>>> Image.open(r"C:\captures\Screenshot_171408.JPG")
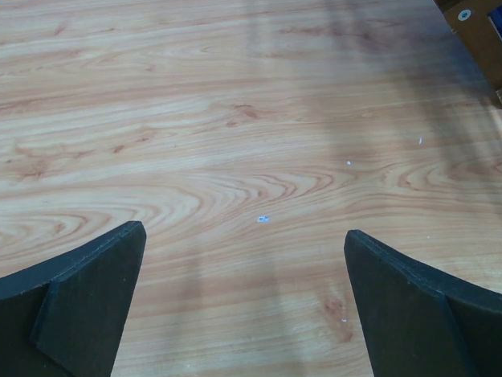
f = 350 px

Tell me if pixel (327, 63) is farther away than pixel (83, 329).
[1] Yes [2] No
[1]
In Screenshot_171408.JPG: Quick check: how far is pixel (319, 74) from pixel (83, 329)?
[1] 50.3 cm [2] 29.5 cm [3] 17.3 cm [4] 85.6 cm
[2]
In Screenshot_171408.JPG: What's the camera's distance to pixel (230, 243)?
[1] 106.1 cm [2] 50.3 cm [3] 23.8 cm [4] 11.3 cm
[3]
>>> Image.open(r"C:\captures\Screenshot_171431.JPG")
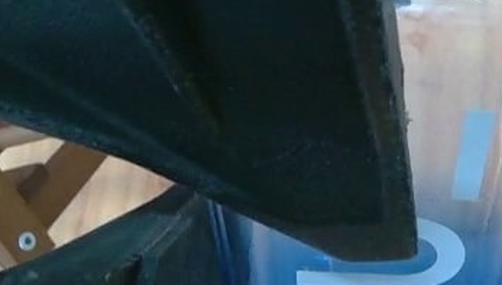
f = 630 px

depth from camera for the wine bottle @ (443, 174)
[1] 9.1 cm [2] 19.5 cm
[1]
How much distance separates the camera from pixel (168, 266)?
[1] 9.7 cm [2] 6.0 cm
[1]
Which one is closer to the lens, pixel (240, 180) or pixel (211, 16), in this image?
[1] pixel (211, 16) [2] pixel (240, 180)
[1]
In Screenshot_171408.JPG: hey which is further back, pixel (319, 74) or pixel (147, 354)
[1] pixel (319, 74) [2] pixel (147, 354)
[1]
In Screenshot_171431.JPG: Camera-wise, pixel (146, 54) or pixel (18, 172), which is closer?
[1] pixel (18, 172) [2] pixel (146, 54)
[2]
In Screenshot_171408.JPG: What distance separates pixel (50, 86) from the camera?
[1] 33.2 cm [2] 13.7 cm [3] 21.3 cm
[1]
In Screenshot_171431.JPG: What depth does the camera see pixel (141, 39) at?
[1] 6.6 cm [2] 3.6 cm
[1]
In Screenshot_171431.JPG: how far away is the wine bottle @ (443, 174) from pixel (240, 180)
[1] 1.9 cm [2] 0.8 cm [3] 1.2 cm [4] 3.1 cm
[4]
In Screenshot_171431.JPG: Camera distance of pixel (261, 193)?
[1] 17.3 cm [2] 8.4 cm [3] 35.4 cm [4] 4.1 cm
[2]
